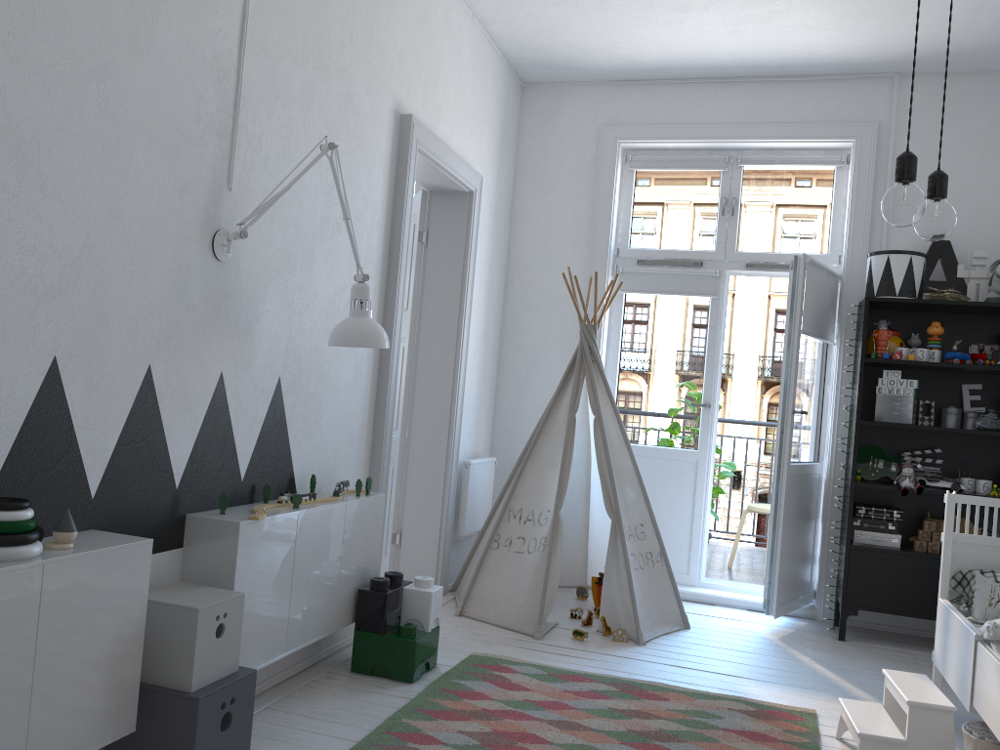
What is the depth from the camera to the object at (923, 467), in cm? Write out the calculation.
Edge pixels: (899, 461), (943, 461)
Physical span across the line of sight ≈ 22.3 cm
Apparent span = 943 − 899 = 44 px
Focal length ≈ 870 px
Depth = focal length × physical span / apparent span = 870 × 22.3 / 44 = 440.9 cm
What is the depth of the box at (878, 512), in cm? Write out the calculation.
Edge pixels: (854, 511), (902, 515)
Physical span across the line of sight ≈ 24.1 cm
Apparent span = √((902 − 854)² + (515 − 511)²) = 48 px
Depth = focal length × physical span / apparent span = 870 × 24.1 / 48 = 436.8 cm
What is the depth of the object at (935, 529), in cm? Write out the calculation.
Edge pixels: (910, 537), (983, 531)
Physical span across the line of sight ≈ 36.6 cm
Apparent span = √((983 − 910)² + (537 − 531)²) = 73 px
Depth = focal length × physical span / apparent span = 870 × 36.6 / 73 = 436.2 cm
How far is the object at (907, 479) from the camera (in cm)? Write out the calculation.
Edge pixels: (904, 458), (920, 494)
Physical span across the line of sight ≈ 18.9 cm
Apparent span = √((920 − 904)² + (494 − 458)²) = 39 px
Depth = focal length × physical span / apparent span = 870 × 18.9 / 39 = 421.6 cm
